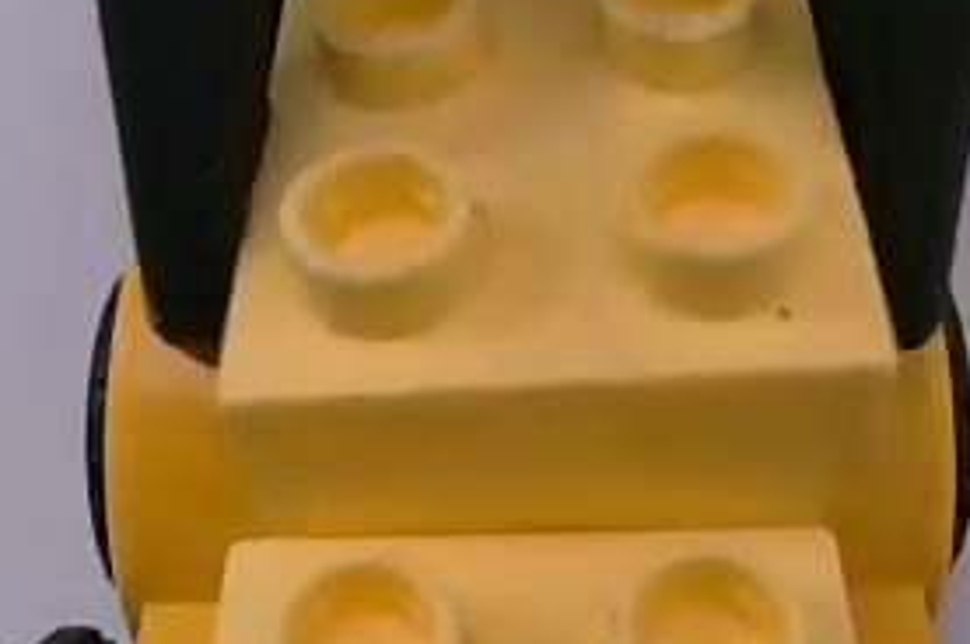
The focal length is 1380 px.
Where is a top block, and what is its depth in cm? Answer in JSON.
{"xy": [558, 232], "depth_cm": 7.5}
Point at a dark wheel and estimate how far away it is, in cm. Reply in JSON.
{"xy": [92, 463], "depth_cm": 9.4}
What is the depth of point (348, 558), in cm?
6.8
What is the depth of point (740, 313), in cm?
7.1
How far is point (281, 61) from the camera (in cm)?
8.4
